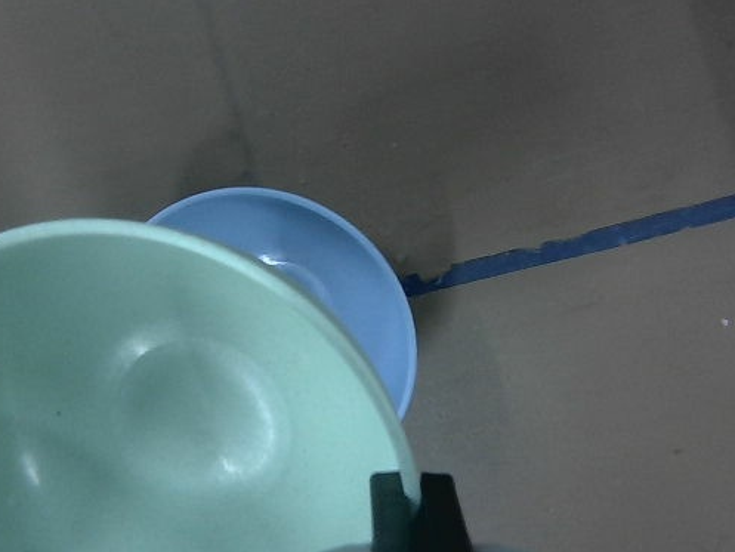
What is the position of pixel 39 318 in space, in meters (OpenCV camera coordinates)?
(-0.088, 0.012, 0.184)

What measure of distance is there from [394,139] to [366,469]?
0.551 feet

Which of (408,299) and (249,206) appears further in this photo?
(408,299)

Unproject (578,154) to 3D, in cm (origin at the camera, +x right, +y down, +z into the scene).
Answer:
(9.2, -5.3, 30.0)

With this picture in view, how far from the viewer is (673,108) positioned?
0.292 m

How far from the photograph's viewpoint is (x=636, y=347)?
0.314 meters

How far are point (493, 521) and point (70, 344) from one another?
0.752 ft

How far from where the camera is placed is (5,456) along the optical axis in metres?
0.195

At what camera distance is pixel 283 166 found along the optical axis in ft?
1.031

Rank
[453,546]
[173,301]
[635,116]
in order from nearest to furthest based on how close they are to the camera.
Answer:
1. [453,546]
2. [173,301]
3. [635,116]

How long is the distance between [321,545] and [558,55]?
218 mm

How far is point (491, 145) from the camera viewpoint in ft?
0.995

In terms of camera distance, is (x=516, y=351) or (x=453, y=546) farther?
(x=516, y=351)

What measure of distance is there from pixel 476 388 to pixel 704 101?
6.29 inches

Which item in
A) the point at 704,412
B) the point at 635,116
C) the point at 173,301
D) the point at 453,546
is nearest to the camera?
the point at 453,546

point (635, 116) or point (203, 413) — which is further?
point (635, 116)

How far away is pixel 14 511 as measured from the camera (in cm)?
19.6

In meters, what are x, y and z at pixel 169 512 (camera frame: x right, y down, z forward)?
(-0.061, 0.073, 0.210)

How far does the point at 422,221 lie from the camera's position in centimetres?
31.3

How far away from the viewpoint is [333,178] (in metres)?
0.313

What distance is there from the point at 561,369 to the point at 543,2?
0.533 feet

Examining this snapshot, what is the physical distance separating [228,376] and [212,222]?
0.385ft

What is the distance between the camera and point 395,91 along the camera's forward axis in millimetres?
303
